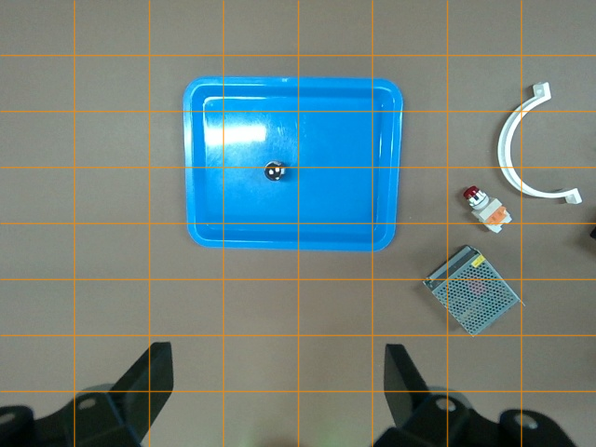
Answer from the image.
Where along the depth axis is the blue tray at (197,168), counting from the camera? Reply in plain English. Somewhere near 57.8 centimeters.
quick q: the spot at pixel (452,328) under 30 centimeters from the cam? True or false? false
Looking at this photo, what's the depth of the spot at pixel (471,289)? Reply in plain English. Roughly 58.3 centimeters.
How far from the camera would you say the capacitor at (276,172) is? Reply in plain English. Estimated at 54.2 centimeters.
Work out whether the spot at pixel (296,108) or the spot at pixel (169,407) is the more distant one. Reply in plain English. The spot at pixel (169,407) is more distant.
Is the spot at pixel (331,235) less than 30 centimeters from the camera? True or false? false
